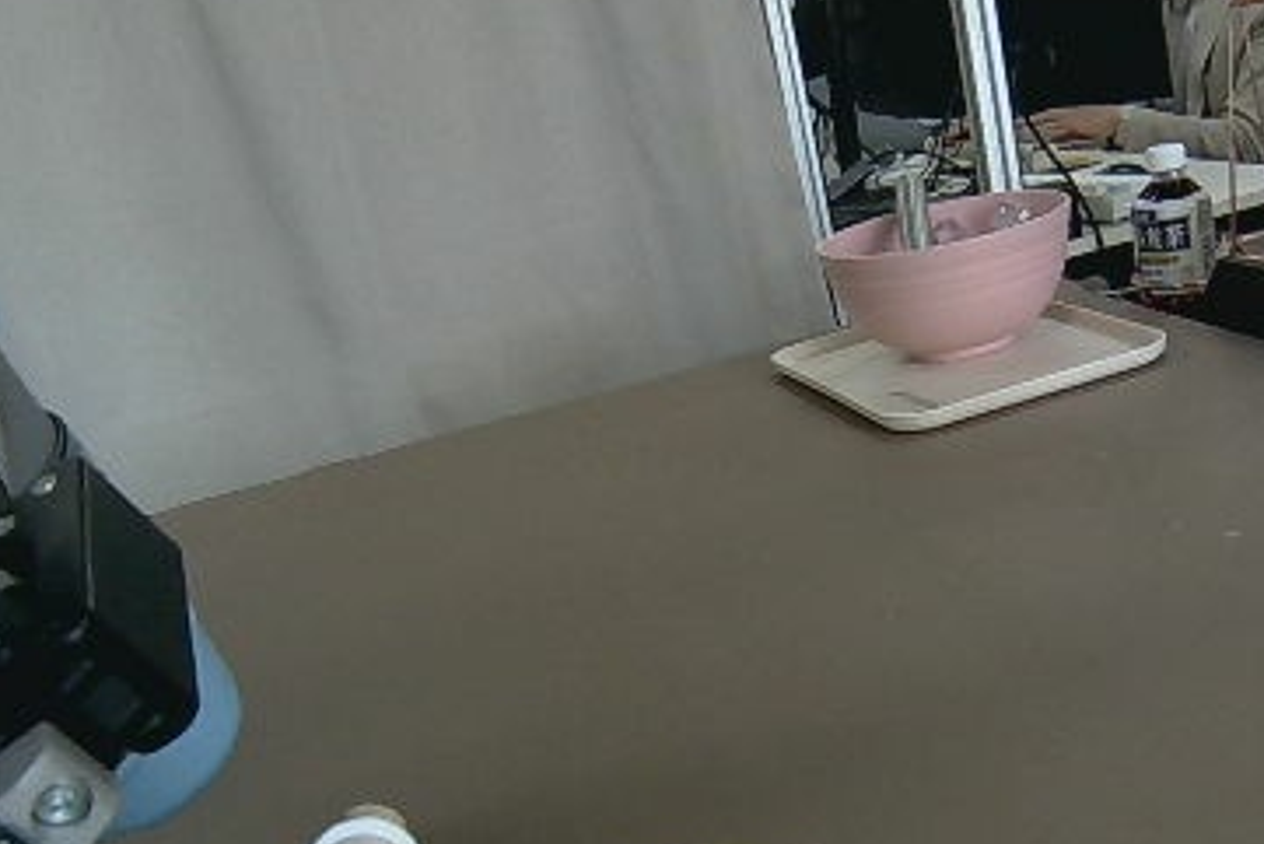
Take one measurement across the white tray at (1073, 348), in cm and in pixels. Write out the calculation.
Real span ≈ 25.3 cm
Opposite edges: (818, 388), (1165, 343)
Span in the image = √((1165 - 818)² + (388 - 343)²) = 350 px
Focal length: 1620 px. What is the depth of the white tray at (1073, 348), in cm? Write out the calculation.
Distance from the camera = focal length · real span / span in the image = 1620 · 25.3 / 350 = 117.1 cm
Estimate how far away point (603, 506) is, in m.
1.079
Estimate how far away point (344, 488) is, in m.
1.275
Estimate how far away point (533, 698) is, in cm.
80.3
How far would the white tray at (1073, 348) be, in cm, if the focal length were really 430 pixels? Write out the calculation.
Distance from the camera = focal length · real span / span in the image = 430 · 25.3 / 350 = 31.1 cm
